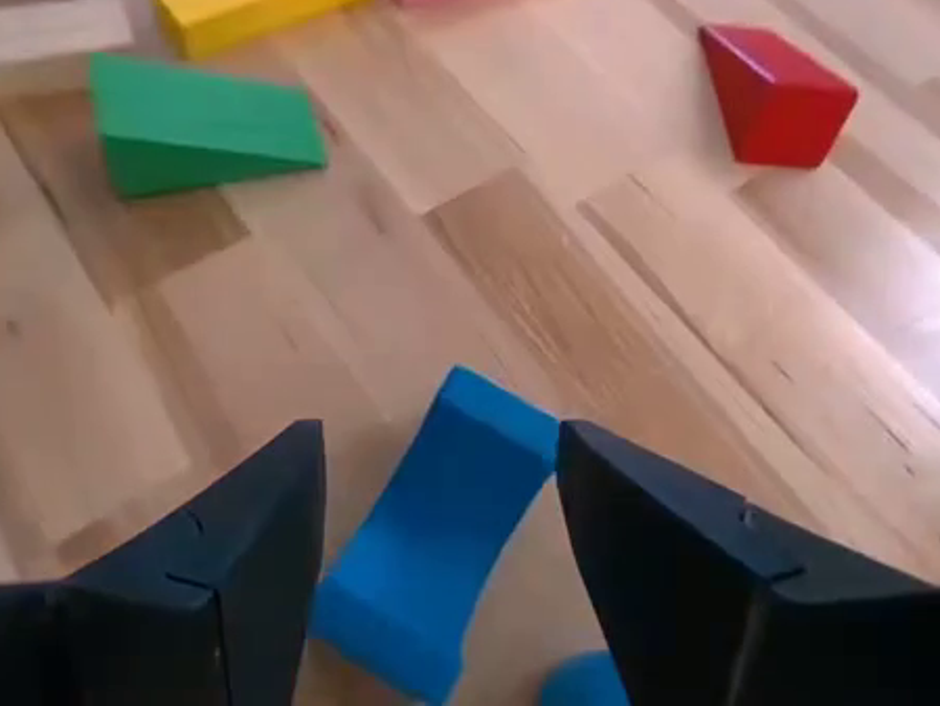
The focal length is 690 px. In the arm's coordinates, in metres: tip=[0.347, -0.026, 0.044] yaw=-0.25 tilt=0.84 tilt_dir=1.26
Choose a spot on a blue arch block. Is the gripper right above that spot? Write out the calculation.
Blue arch block: at (434, 522)
Going straight down, the gripper lands at: (423, 511)
Error right in the image ≈ 0.002 m
Error up in the image ≈ -0.003 m
Image right, in the arm's axes = (cos(yaw), sin(yaw)) = (cos(-0.25), sin(-0.25)) = (0.969, -0.247)
Image up, in the arm's axes = (-sin(yaw), cos(yaw)) = (0.247, 0.969)
Move = error right × image right + error up × image up = 0.002 × (0.969, -0.247) + (-0.003) × (0.247, 0.969) = (0.001, -0.003) m
Target = tip + move = (0.347, -0.026) + (0.001, -0.003) = (0.348, -0.029) m
Distance to move = √(0.001² + (-0.003)²) = 0.003 m
Lined up (within 0.02 m)? 0.003 < 0.02, so yes
